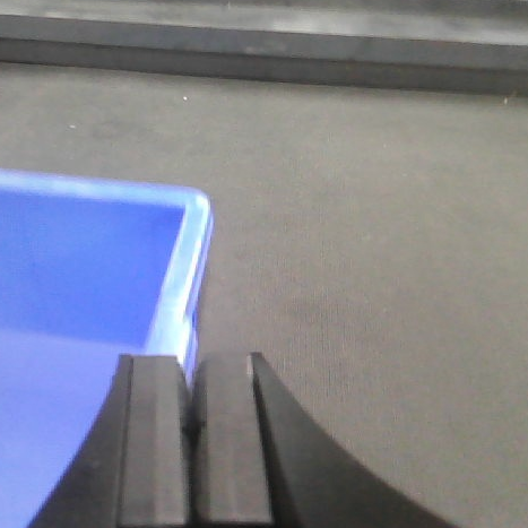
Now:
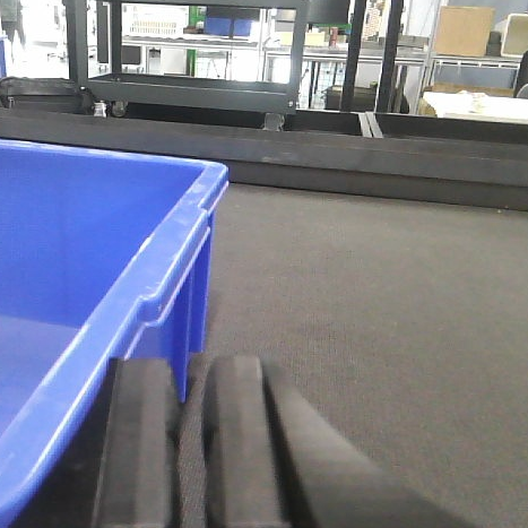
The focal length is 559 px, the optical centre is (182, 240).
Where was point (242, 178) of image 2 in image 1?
[223, 71]
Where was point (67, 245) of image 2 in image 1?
[41, 273]
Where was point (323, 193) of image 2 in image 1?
[315, 88]
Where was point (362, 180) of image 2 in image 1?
[358, 71]
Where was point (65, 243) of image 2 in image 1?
[38, 271]
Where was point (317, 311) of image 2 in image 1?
[309, 281]
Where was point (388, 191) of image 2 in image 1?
[386, 82]
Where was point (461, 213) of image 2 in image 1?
[464, 108]
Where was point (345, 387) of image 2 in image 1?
[338, 390]
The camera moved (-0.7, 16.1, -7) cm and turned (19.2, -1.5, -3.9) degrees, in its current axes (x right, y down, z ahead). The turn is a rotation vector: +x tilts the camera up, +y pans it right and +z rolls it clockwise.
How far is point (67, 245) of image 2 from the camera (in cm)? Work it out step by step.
Match in image 1: (41, 273)
Lens distortion: small
Without the rotation = (41, 273) rotated by (-19.2, 1.5, 3.9) degrees = (38, 461)
Disparity in y = 461 - 245 = 216 px
Pixels from centre = 461 - 240 = 221 px
Depth = (focal length * move down - pixels from centre * move ahead) / disparity = (559 * 16.1 - 221 * (-7)) / 216 = (8999.9 - (-1547)) / 216 = 10546.9 / 216 = 48.8 cm
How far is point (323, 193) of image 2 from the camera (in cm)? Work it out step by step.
Match in image 1: (315, 88)
Lens distortion: small
Without the rotation = (315, 88) rotated by (-19.2, 1.5, 3.9) degrees = (330, 288)
Disparity in y = 288 - 193 = 95 px
Pixels from centre = 288 - 240 = 48 px
Depth = (focal length * move down - pixels from centre * move ahead) / disparity = (559 * 16.1 - 48 * (-7)) / 95 = (8999.9 - (-336)) / 95 = 9335.9 / 95 = 98.3 cm
